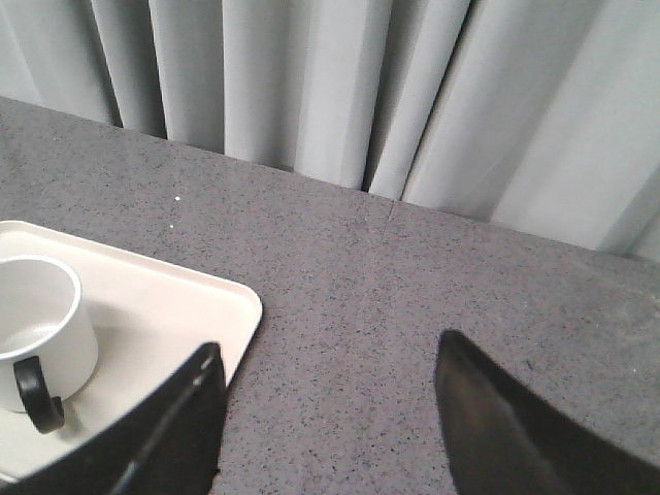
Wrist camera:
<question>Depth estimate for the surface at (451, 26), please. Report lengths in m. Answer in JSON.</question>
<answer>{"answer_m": 0.483}</answer>
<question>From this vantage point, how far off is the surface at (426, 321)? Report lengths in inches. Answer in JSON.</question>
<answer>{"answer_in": 19.8}</answer>
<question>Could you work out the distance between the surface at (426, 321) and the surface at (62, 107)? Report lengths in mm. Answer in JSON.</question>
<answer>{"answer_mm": 559}</answer>
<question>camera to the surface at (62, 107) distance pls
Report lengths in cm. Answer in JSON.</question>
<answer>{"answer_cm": 69.4}</answer>
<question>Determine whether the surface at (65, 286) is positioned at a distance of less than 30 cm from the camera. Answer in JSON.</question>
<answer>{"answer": false}</answer>
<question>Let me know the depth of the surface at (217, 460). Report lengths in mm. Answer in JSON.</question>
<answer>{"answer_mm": 100}</answer>
